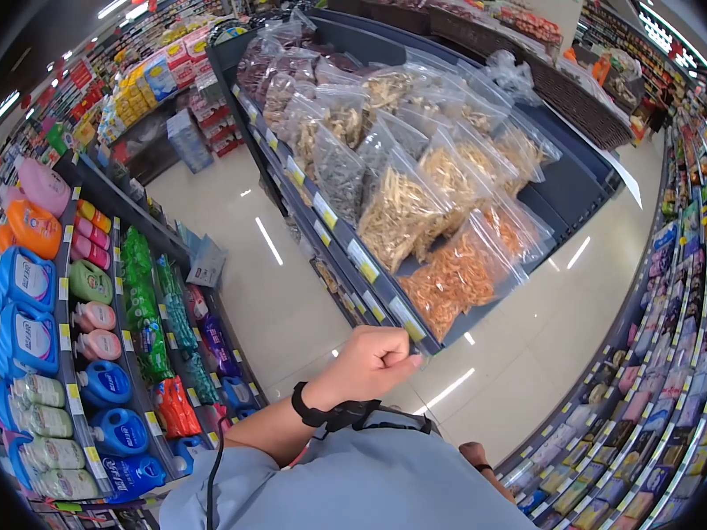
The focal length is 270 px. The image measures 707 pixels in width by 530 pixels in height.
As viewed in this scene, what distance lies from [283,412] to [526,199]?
58.0 cm

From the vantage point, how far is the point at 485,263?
0.39 metres

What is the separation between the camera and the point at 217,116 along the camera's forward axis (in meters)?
2.07

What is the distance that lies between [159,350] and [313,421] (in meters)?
0.90

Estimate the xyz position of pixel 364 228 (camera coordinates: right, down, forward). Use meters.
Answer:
(0.019, -0.060, 0.444)

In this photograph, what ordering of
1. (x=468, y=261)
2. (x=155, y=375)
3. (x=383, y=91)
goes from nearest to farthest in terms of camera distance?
(x=468, y=261)
(x=383, y=91)
(x=155, y=375)

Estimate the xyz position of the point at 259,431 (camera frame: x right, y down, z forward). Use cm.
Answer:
(-13.1, 23.4, 31.3)

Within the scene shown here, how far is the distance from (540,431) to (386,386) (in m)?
1.78

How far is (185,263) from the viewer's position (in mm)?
1521

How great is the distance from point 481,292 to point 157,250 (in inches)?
63.34

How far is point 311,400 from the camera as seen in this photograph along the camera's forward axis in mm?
332

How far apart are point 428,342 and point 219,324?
1503 mm

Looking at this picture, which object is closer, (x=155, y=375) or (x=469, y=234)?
(x=469, y=234)

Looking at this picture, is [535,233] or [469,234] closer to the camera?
[469,234]

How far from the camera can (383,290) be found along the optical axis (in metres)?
0.48

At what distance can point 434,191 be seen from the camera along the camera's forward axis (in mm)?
383

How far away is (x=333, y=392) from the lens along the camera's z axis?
0.32 m

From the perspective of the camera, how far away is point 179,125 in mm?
1931

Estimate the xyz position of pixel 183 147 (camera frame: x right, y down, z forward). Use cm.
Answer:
(-170.8, -115.6, 213.0)

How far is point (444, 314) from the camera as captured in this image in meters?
0.39

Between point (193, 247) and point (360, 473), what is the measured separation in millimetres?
1770

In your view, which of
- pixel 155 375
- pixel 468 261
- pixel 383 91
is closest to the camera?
pixel 468 261

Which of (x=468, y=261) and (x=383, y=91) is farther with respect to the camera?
(x=383, y=91)
